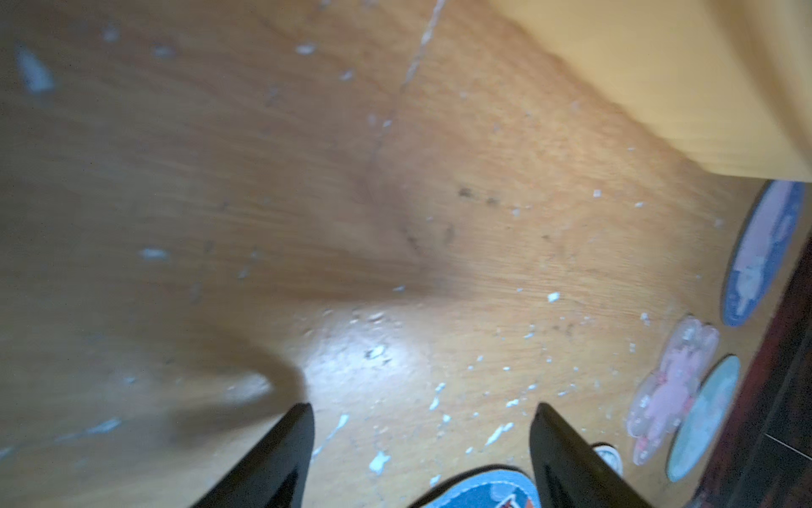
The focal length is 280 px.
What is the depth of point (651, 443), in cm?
30.6
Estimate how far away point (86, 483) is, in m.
0.078
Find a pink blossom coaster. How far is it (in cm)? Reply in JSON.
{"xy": [666, 392], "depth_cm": 28.6}
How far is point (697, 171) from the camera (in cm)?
20.2
